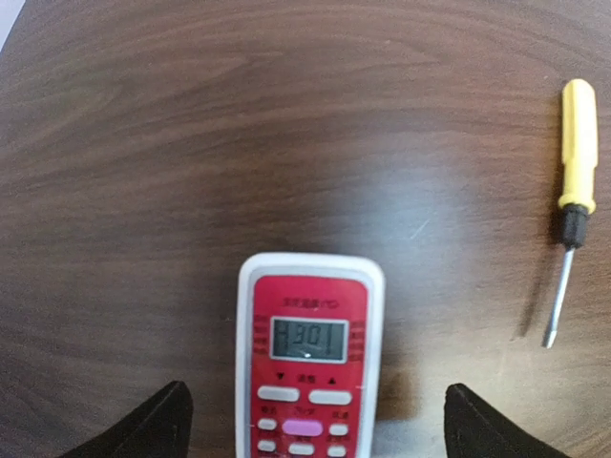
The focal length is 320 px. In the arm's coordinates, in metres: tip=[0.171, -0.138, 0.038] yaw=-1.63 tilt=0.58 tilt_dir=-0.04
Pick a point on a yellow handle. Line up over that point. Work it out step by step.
Yellow handle: at (579, 129)
Where the gripper would land: (317, 391)
Gap right in the picture ≈ 0.135 m
Gap up in the picture ≈ 0.111 m
Picture right, in the arm's axes = (cos(yaw), sin(yaw)) = (cos(-1.63), sin(-1.63)) = (-0.059, -0.998)
Picture up, in the arm's axes = (-sin(yaw), cos(yaw)) = (0.998, -0.059)
Move = gap right · picture right + gap up · picture up = 0.135 · (-0.059, -0.998) + 0.111 · (0.998, -0.059) = (0.103, -0.141) m
Target = tip + move = (0.171, -0.138) + (0.103, -0.141) = (0.274, -0.279) m
Distance to move = √(0.103² + (-0.141)²) = 0.175 m
Lined up to begin with (within 0.02 m)? 0.175 ≥ 0.02, so no
